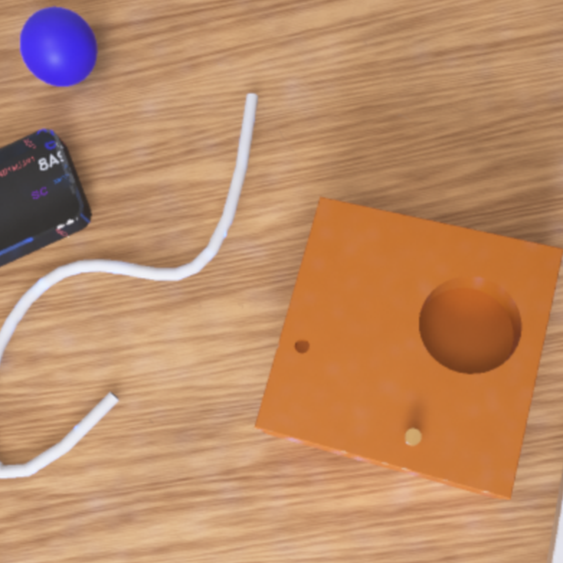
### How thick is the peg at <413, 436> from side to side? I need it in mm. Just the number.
6

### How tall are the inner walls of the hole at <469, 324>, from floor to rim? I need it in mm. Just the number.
18

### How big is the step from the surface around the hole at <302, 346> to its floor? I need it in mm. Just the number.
4

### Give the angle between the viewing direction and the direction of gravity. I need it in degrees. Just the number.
18

